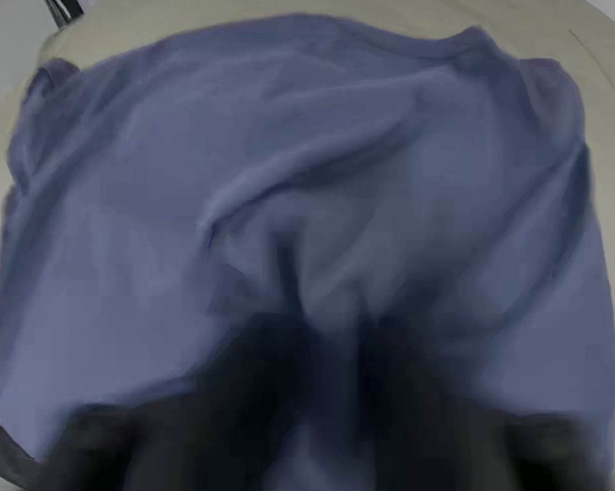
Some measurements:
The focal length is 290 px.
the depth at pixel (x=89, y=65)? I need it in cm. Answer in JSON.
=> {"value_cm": 19.9}
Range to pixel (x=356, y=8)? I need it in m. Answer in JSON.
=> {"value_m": 0.183}
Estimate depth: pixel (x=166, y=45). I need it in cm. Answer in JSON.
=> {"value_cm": 17.1}
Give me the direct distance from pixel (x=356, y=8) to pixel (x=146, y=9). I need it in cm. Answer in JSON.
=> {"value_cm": 27.1}
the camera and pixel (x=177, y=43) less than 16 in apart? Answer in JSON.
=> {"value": true}
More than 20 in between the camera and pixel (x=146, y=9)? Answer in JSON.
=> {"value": false}
